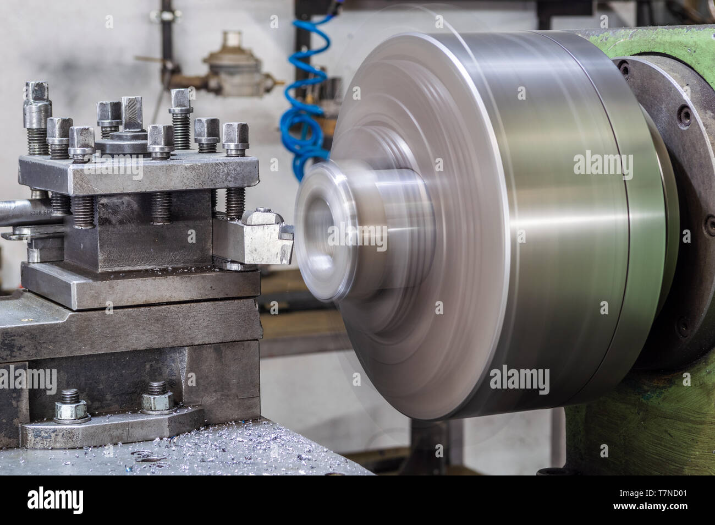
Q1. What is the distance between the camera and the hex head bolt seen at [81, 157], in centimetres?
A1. 82.0 cm

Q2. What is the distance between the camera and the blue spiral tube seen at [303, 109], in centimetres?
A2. 176.8 cm

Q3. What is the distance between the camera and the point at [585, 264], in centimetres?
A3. 74.0 cm

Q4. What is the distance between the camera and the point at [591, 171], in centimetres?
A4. 74.5 cm

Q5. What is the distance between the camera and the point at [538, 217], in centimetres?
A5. 72.0 cm

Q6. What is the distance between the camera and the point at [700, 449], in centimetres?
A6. 78.9 cm

